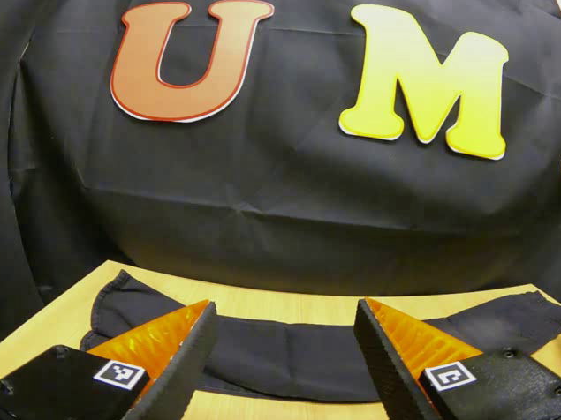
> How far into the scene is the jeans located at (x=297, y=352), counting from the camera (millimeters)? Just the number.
335
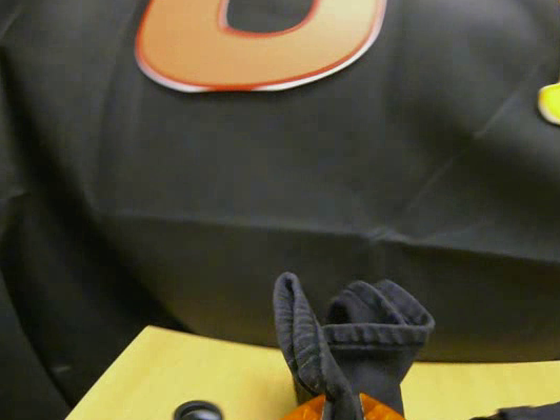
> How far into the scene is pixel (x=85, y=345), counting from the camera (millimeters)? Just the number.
467
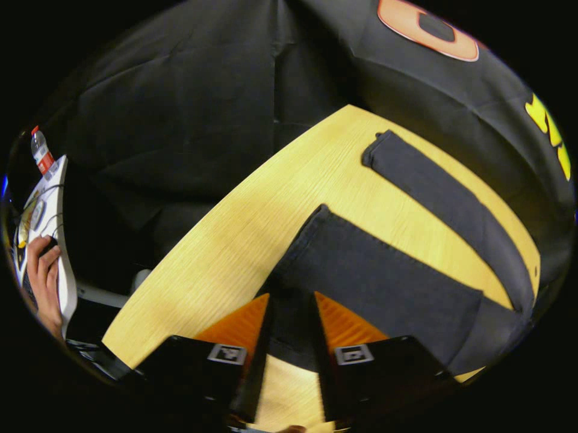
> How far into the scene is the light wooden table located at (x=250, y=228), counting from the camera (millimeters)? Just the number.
208
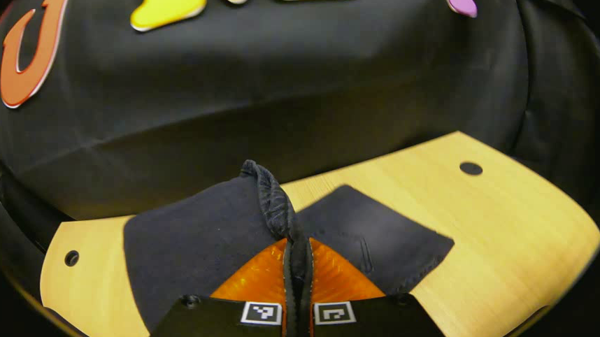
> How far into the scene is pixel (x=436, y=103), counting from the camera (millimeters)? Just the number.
379
